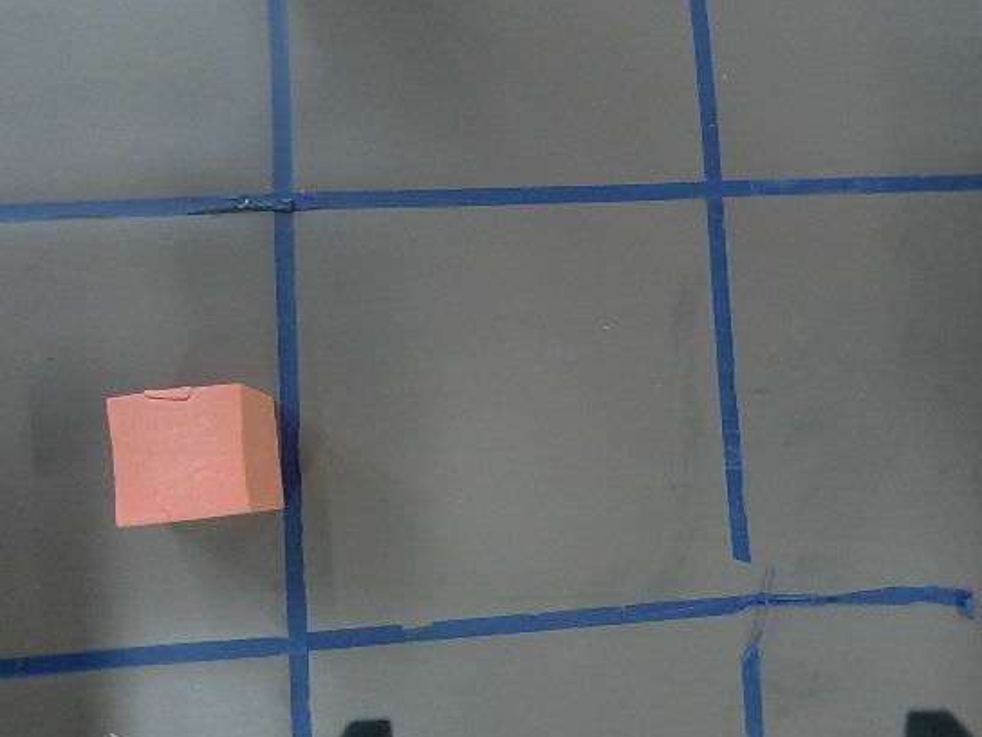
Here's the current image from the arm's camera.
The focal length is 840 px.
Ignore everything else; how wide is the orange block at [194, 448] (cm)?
I'd say 7.4 centimetres.
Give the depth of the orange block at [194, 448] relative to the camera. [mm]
Roughly 387 millimetres.
